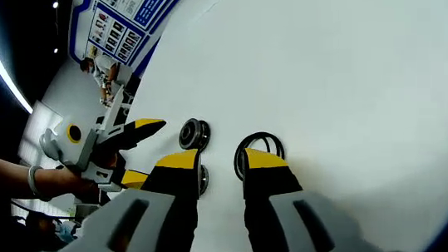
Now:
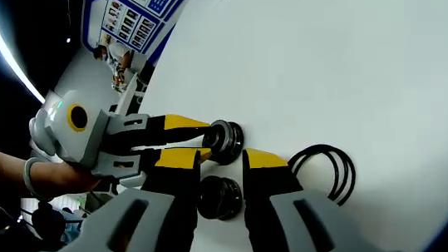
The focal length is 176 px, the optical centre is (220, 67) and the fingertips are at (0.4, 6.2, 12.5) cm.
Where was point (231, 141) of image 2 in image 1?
[199, 134]
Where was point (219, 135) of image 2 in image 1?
[190, 130]
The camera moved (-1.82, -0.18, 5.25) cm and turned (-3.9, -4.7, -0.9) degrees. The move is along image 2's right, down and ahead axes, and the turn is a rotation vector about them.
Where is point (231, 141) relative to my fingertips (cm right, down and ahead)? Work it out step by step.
In image 1: (199, 134)
Lens distortion: small
With the camera's turn undone = (199, 134) rotated by (3.9, 4.7, 0.9) degrees = (213, 120)
Parallax in y = 120 - 141 = -21 px
Pixels from centre = 120 - 67 = 53 px
Depth = (focal length · move down - pixels from centre · move ahead) / parallax = (176 · (-0.18) - 53 · 5.25) / (-21) = (-31.68 - 278.25) / (-21) = -309.93 / (-21) = 14.8 cm
Right of the camera ≈ 1.0 cm
Down from the camera ≈ 6.6 cm
Offset = (right, down, depth) - fingertips = (1.0, 6.6, 14.8) - (0.4, 6.2, 12.5) = (0.6, 0.4, 2.3) cm
Would the fingertips close on that exact spot? no
